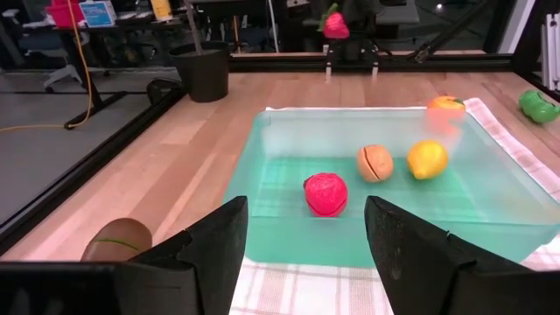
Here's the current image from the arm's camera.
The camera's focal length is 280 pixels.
### If the yellow lemon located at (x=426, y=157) is pushed straight away from the red fruit located at (x=325, y=188), which way does the yellow lemon slide in the image, right or left?
right

### If the yellow lemon stays put and the red fruit located at (x=325, y=188) is nudged sideways toward it, is the red fruit located at (x=325, y=188) nudged left or right?
right

### To push the brown nut located at (x=374, y=156) off the farther of the photo's left and right edges, which side of it do I poke, right or left?
right

